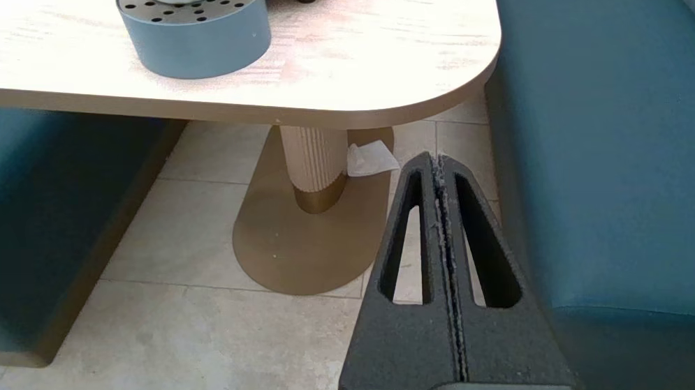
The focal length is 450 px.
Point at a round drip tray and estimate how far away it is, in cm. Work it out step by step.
Pixel: (200, 38)
Opposite edges: (129, 33), (266, 10)
Span in pixels = √((266 − 129)² + (33 − 10)²) = 139 px
Actual span ≈ 11.1 cm
Distance = focal length × actual span ÷ span in pixels = 450 × 11.1 ÷ 139 = 35.9 cm
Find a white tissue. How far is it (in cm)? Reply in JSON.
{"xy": [371, 158], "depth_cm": 128.3}
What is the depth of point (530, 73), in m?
0.894
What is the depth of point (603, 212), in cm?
65.3
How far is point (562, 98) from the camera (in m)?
0.840
